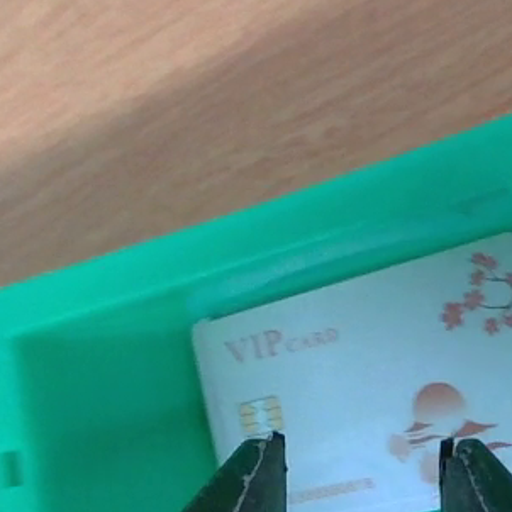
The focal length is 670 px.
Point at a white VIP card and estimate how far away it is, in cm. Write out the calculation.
Pixel: (387, 361)
Edge pixels: (351, 280), (418, 511)
Apparent size = √((418 − 351)² + (511 − 280)²) = 241 px
Actual size ≈ 5.7 cm
Distance = focal length × actual size ÷ apparent size = 670 × 5.7 ÷ 241 = 15.8 cm
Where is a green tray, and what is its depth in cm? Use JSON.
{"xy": [66, 368], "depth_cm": 14.0}
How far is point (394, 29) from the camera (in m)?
0.194
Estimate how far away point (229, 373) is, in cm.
17.4
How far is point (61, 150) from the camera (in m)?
0.232
